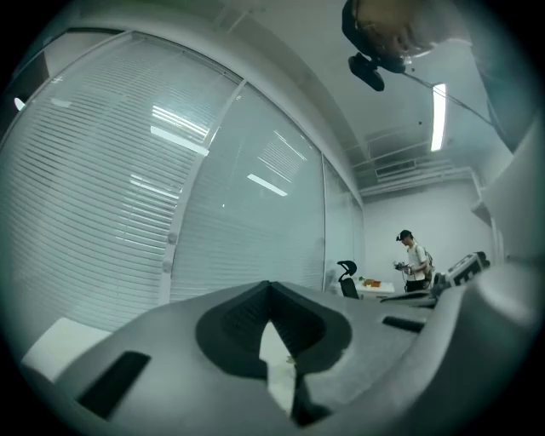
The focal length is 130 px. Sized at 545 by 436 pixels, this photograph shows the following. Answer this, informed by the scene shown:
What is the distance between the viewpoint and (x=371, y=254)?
2.393m

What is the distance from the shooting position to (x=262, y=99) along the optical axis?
78.2 centimetres

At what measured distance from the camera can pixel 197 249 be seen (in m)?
0.424

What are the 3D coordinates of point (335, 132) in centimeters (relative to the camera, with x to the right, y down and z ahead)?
(116.2, -160.0, 200.4)

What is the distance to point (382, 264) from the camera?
2.196m

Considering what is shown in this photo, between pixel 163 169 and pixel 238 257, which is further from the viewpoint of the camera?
pixel 238 257

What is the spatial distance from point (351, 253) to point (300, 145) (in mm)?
1574

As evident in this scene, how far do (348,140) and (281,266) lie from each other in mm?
2672

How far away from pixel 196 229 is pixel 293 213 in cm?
57.5

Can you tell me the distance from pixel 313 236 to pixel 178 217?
34.62 inches

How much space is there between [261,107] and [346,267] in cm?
153.1

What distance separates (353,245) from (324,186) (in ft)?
3.882

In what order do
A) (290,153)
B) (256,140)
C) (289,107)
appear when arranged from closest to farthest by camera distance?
1. (256,140)
2. (290,153)
3. (289,107)

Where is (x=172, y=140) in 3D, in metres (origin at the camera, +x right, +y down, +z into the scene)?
(-0.396, -0.308, 0.384)

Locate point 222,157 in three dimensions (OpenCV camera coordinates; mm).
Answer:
(-228, -274, 533)

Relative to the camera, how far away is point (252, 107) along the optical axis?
69.8 centimetres

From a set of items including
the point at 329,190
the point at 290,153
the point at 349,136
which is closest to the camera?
the point at 290,153

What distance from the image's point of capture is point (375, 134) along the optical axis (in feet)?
5.630

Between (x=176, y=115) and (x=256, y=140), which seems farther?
(x=256, y=140)

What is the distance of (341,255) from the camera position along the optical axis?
136.2cm

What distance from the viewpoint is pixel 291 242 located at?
0.777m

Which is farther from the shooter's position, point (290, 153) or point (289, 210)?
point (290, 153)

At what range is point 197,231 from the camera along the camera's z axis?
1.428 feet
